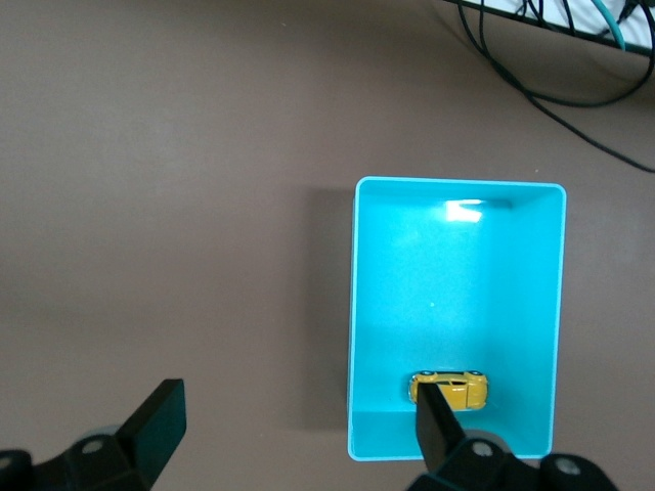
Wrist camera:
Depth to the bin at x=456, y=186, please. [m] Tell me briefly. 0.456m from the camera.
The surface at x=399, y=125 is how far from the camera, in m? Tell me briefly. Around 0.529m.
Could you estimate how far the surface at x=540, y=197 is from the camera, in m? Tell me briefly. It's 0.477m away.
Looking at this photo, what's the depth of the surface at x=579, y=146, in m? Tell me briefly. The surface at x=579, y=146 sits about 0.546m away.
